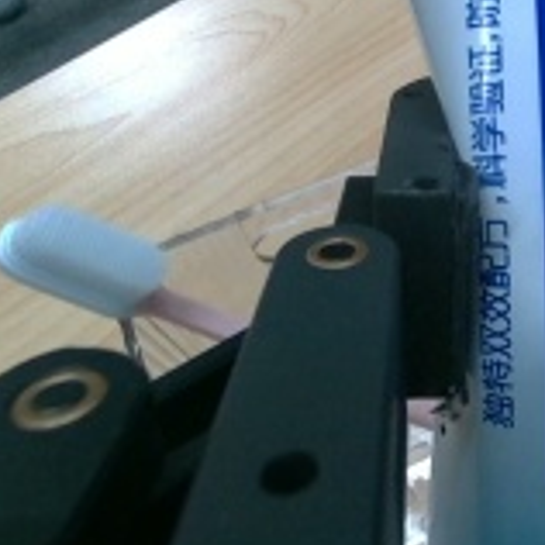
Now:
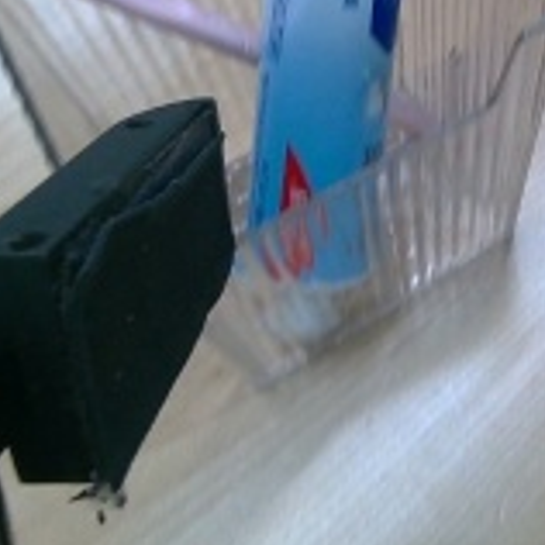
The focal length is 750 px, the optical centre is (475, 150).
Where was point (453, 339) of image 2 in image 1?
out of view
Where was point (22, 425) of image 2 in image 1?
on the gripper
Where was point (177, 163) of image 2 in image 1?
on the gripper
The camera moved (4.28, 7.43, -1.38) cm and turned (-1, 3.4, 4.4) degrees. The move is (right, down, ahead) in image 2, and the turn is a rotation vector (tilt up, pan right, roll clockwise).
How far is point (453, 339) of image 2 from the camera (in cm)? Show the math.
Same point in image 1: out of view, so can't triangulate
Estimated depth ≈ 23.1 cm
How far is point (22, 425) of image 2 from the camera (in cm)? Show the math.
Same point in image 1: it moves with the camera, so can't triangulate
Estimated depth ≈ 6.9 cm
